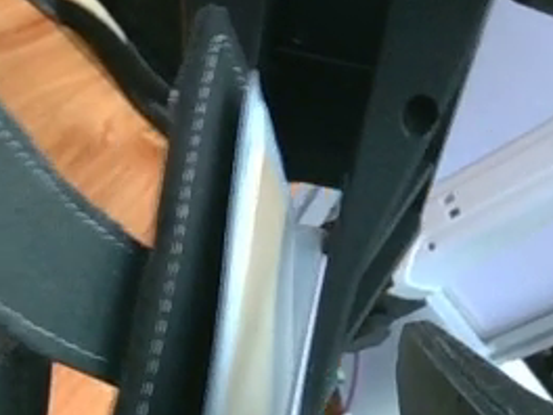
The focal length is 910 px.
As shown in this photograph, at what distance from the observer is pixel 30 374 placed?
129 millimetres

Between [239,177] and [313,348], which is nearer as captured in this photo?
[239,177]

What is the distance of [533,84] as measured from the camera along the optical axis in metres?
0.893

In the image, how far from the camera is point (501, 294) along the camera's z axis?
3.245 feet

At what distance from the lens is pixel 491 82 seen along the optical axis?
90.4 centimetres

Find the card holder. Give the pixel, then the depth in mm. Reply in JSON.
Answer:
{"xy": [170, 325], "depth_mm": 106}

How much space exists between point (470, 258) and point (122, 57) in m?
0.321

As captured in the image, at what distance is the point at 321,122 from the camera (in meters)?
0.220

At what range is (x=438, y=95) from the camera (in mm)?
199

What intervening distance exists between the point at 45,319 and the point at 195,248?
2.2cm

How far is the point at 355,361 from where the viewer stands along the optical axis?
793mm

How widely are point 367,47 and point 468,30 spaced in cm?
2.6

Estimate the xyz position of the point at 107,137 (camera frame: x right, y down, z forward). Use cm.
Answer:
(-13.3, -5.5, 70.4)

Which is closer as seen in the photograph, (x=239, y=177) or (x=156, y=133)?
(x=239, y=177)

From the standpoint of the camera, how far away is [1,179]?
0.295 feet

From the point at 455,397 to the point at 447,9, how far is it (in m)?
0.106

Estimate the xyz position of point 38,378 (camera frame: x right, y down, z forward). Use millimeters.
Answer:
(-37, 26, 136)

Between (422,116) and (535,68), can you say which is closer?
(422,116)
